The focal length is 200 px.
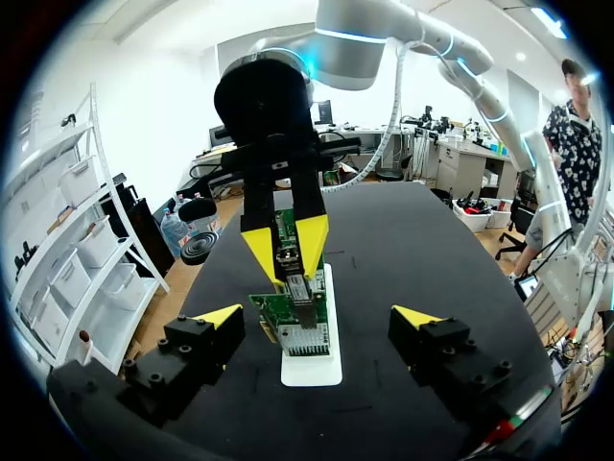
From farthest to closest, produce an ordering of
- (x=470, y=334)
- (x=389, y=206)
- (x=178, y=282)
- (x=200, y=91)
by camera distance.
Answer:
(x=200, y=91) → (x=178, y=282) → (x=389, y=206) → (x=470, y=334)

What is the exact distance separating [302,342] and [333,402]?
101 millimetres

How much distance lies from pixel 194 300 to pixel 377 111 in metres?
3.037

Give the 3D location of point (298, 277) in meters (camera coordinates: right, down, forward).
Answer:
(-0.012, 0.029, 0.137)

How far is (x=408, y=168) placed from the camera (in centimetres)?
242.7

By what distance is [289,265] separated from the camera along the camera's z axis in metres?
0.136

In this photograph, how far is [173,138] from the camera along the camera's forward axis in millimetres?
1873

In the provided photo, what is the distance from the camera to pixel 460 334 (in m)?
0.061

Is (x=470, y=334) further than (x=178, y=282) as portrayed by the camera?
No

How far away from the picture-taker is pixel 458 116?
7.117ft

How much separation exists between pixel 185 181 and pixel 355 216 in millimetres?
2589

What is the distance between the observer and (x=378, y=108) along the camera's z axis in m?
2.386

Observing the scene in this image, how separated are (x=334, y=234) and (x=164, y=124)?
260.5 cm

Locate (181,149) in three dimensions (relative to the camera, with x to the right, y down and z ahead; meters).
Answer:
(-1.782, -1.134, 2.068)

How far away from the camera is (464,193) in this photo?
161.8 centimetres

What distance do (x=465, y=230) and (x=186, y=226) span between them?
83.29 inches

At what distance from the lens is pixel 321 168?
0.575 feet

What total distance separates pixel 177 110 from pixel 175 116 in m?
0.113

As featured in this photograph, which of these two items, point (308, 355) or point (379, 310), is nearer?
point (308, 355)

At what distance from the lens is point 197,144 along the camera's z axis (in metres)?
2.379

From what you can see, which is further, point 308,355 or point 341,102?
point 341,102

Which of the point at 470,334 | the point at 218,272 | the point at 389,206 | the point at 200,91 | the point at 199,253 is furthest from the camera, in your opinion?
the point at 200,91

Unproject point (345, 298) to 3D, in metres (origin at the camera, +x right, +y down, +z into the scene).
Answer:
(0.050, 0.107, 0.328)
